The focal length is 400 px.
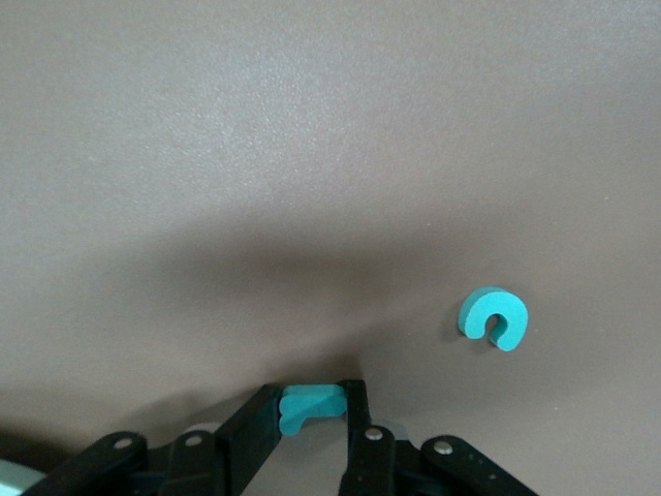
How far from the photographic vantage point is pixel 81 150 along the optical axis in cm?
13.4

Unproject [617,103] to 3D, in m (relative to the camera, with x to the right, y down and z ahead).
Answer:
(0.108, -0.056, 0.151)

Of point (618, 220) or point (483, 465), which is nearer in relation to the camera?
point (483, 465)

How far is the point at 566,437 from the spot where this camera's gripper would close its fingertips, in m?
0.11

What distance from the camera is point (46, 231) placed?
0.14m

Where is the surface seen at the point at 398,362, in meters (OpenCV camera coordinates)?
(0.025, 0.043, 0.156)

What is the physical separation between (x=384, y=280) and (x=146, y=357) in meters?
0.09

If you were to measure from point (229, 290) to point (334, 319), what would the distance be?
4.0cm

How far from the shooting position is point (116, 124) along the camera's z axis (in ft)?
0.44

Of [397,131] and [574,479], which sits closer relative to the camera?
[397,131]

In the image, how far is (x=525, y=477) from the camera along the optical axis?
0.17 metres

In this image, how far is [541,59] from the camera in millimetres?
145

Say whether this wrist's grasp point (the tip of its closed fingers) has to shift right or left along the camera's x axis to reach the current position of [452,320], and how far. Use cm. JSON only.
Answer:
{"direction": "right", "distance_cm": 5.7}

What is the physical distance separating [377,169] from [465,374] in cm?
8.8

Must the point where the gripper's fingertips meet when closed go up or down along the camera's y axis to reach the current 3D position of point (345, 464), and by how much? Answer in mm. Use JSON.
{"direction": "down", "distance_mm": 23}

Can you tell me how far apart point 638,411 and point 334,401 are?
133mm

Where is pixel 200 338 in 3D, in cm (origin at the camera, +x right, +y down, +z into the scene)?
(-4.9, 3.2, 14.7)

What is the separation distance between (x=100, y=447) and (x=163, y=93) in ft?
0.36

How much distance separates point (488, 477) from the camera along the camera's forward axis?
0.10 m

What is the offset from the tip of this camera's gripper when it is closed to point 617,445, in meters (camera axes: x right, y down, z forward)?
(0.133, 0.022, 0.008)

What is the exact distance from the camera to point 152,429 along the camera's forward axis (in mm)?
150

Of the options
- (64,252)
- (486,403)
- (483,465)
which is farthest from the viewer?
(486,403)

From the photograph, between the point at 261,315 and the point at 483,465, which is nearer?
the point at 483,465

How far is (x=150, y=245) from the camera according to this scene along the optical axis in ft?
0.46

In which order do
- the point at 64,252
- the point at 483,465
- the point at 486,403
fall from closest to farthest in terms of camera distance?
the point at 483,465 → the point at 64,252 → the point at 486,403

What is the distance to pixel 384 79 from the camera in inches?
5.54

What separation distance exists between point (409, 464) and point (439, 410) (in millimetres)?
55
